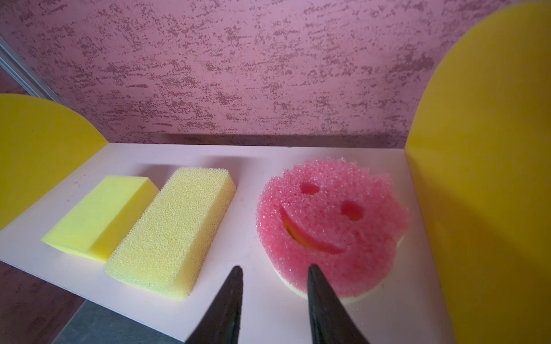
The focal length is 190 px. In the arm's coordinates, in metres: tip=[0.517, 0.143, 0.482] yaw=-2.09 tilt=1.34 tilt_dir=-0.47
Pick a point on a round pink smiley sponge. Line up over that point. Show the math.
Round pink smiley sponge: at (331, 226)
Going straight down, the gripper lands at: (288, 315)
Offset right in the picture: about 0.037 m
Offset up in the picture: about 0.034 m
Picture right, in the arm's axes = (cos(yaw), sin(yaw)) = (cos(-2.09), sin(-2.09)) = (-0.496, -0.868)
Picture up, in the arm's axes = (-sin(yaw), cos(yaw)) = (0.868, -0.496)
Move = offset right * picture right + offset up * picture up = 0.037 * (-0.496, -0.868) + 0.034 * (0.868, -0.496) = (0.011, -0.049) m
New position = tip + move = (0.517, 0.143) + (0.011, -0.049) = (0.528, 0.094) m
Distance to move = sqrt(0.011^2 + (-0.049)^2) = 0.050 m
Lined up before the move (within 0.02 m)? 0.050 >= 0.02, so no
